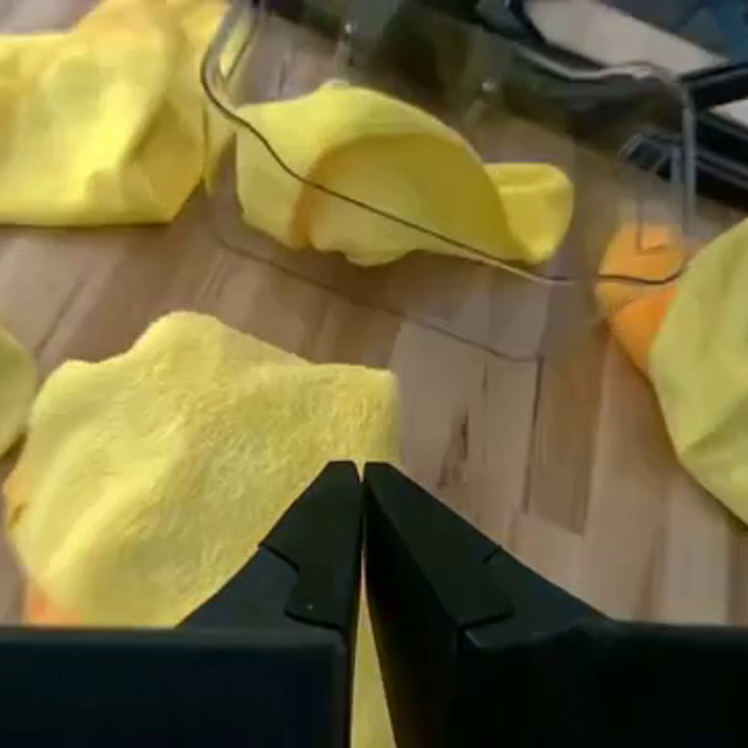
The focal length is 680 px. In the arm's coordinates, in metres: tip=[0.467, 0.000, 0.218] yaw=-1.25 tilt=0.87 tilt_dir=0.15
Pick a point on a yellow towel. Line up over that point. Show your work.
Yellow towel: at (190, 429)
Going straight down, the gripper lands at: (228, 657)
Offset right in the image ≈ -0.027 m
Offset up in the image ≈ 0.074 m
Image right, in the arm's axes = (cos(yaw), sin(yaw)) = (cos(-1.25), sin(-1.25)) = (0.315, -0.949)
Image up, in the arm's axes = (-sin(yaw), cos(yaw)) = (0.949, 0.315)
Move = offset right · image right + offset up · image up = -0.027 · (0.315, -0.949) + 0.074 · (0.949, 0.315) = (0.062, 0.049) m
New position = tip + move = (0.467, 0.000) + (0.062, 0.049) = (0.529, 0.049) m
Length of the move = √(0.062² + 0.049²) = 0.079 m
Lined up before moving (within 0.02 m)? 0.079 ≥ 0.02, so no
